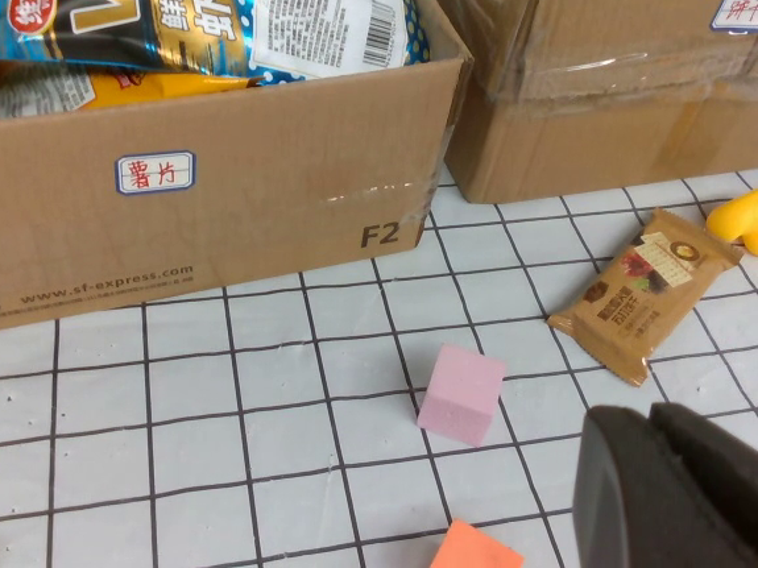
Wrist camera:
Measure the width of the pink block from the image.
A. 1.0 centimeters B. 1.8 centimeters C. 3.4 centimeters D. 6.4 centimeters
C.
